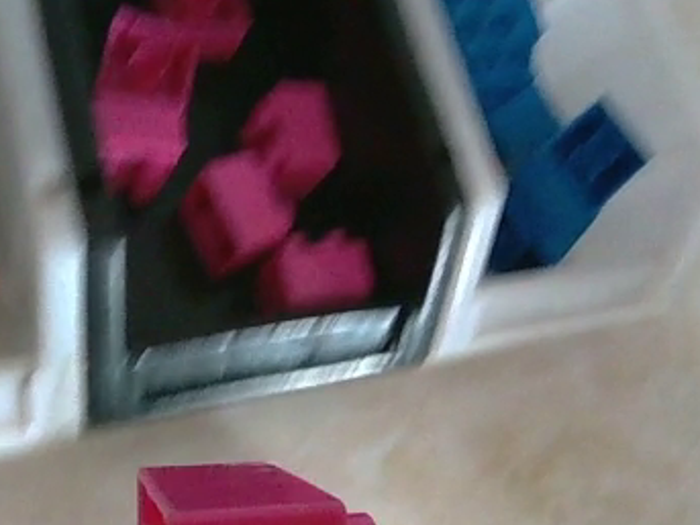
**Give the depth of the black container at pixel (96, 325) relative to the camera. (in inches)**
~8.2 in

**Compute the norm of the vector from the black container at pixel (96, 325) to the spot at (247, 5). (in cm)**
~16.5 cm

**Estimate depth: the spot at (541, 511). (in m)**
~0.322 m

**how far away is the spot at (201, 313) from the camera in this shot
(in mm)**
~283 mm

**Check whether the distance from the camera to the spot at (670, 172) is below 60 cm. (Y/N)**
Y

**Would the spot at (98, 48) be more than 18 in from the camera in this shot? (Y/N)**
N

